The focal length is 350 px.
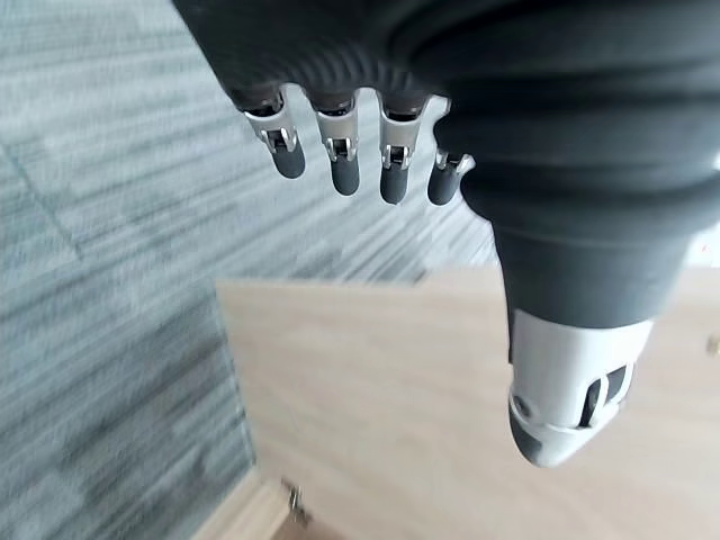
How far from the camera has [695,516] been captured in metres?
0.266

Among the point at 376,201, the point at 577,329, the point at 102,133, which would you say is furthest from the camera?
the point at 376,201

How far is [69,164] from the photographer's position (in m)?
0.519

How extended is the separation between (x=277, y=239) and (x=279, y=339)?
33.1cm

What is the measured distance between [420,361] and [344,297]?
0.120m

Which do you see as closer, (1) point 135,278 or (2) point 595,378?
(2) point 595,378

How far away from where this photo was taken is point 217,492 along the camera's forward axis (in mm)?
698

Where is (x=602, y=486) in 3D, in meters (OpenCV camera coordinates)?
(0.201, 0.169, 0.304)

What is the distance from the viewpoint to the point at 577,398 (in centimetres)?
7.4

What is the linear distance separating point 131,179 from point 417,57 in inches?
26.40

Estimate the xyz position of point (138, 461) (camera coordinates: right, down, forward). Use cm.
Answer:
(-38.6, 28.8, 59.1)

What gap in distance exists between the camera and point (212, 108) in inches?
26.96

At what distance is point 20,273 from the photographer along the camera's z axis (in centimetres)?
47.8

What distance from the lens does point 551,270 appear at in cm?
6.4

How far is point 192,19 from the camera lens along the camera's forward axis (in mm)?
73

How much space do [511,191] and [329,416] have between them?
1.659 feet

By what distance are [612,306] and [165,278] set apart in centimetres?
68.8

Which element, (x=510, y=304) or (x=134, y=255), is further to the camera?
(x=134, y=255)

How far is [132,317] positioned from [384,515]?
0.501 meters

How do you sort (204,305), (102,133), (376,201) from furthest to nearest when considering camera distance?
(376,201) > (204,305) > (102,133)

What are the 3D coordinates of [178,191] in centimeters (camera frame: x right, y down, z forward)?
(-34.4, -17.8, 63.7)

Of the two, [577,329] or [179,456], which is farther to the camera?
[179,456]

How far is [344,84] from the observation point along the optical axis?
0.082 meters
